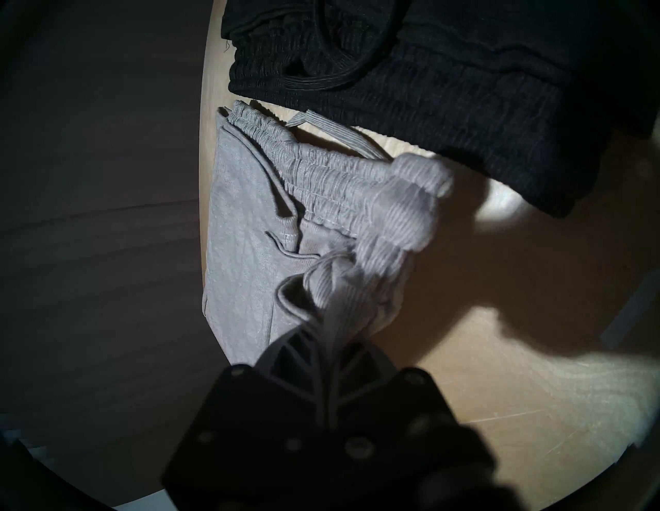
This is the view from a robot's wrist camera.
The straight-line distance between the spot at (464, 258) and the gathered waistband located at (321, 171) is 3.9 in.
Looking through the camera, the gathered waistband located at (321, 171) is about 6.3 in away.
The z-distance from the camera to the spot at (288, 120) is 8.1 in.
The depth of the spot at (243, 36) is 7.8 in.
